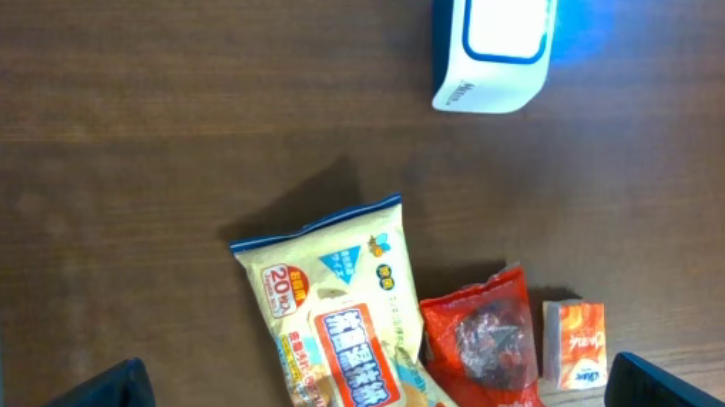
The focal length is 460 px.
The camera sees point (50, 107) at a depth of 36.6 cm.
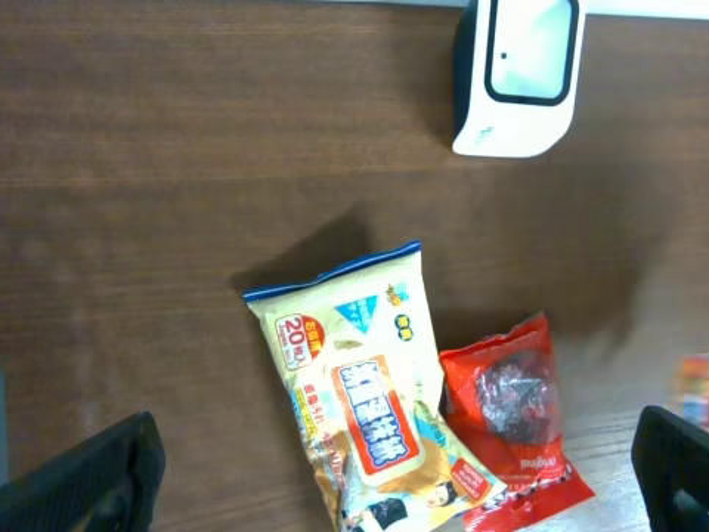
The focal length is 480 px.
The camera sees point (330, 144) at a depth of 40.6 cm.
